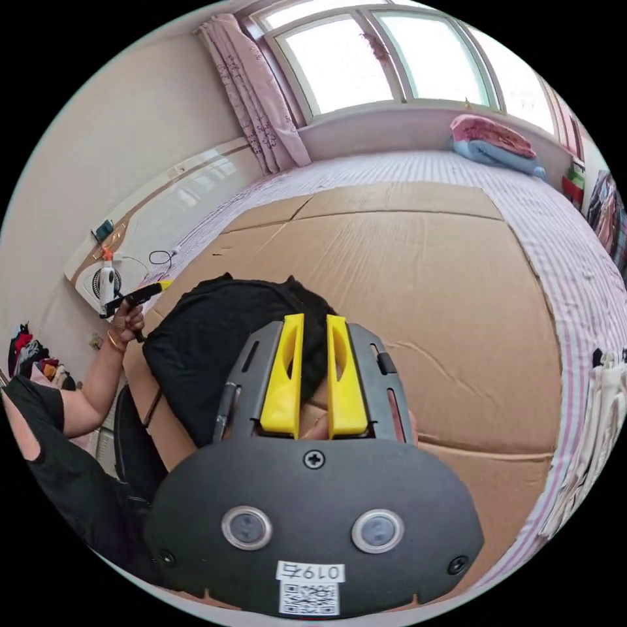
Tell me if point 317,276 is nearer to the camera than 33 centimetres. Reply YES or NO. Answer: NO
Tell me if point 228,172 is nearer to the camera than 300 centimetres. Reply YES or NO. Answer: YES
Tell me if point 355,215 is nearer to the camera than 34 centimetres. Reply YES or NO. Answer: NO
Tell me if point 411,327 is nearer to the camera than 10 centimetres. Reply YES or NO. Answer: NO
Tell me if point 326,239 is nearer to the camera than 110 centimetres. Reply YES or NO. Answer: YES
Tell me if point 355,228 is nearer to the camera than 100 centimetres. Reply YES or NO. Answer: YES
